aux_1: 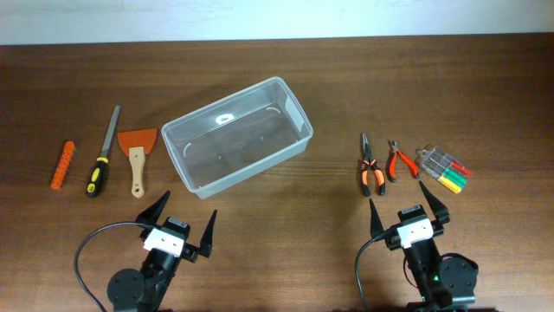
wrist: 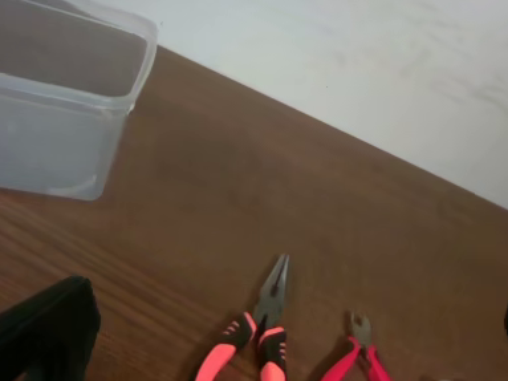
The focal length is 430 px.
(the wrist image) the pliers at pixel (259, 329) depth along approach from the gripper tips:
13.5 cm
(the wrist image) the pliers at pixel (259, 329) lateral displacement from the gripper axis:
2.9 cm left
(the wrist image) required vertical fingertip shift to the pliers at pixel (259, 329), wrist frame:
16.0 cm down
